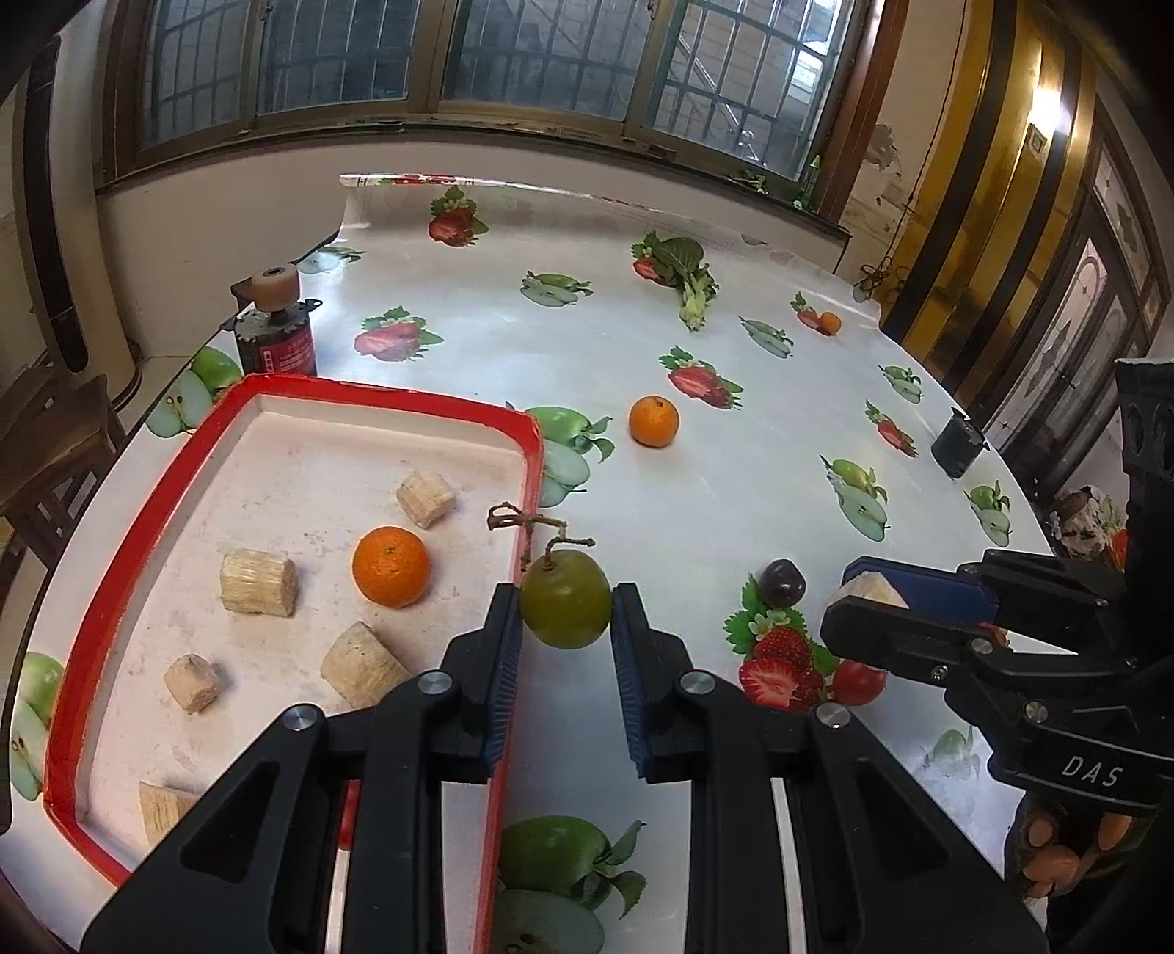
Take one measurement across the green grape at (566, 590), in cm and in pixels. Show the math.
Actual size ≈ 2.8 cm
Edge pixels: (560, 648), (571, 550)
Apparent size = √((571 - 560)² + (648 - 550)²) = 99 px
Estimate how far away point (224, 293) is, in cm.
123.3
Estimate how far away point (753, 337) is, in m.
0.486
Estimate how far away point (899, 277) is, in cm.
115.2
